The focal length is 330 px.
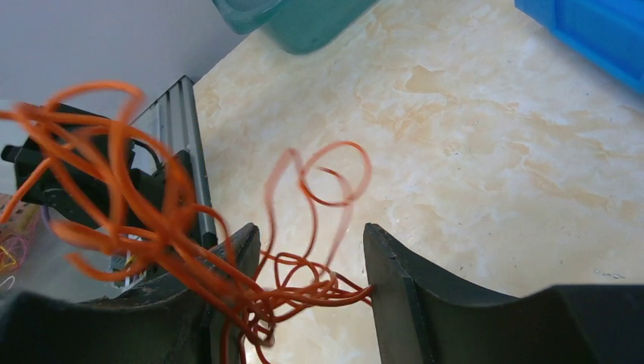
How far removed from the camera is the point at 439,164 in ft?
0.772

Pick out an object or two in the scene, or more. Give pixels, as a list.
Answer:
- bunched strands (304, 284)

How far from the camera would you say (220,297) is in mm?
90

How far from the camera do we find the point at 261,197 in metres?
0.321

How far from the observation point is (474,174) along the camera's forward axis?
0.716ft

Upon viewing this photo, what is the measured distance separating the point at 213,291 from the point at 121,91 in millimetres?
588

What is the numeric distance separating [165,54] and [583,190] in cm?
58.8

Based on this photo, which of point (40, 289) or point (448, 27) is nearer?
point (448, 27)

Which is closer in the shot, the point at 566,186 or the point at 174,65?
the point at 566,186

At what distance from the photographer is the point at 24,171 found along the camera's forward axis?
0.248 m

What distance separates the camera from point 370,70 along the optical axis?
32.4 centimetres

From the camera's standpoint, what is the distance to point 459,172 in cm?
22.4

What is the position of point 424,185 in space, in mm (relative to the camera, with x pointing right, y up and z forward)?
(73, -1, 234)

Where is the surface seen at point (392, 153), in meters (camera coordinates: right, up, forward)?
(0.056, 0.025, 0.262)

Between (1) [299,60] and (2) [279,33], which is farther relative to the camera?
(1) [299,60]

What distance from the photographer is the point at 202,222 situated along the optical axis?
349 mm

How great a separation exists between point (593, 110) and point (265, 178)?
262 mm

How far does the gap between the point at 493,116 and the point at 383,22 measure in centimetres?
18.1
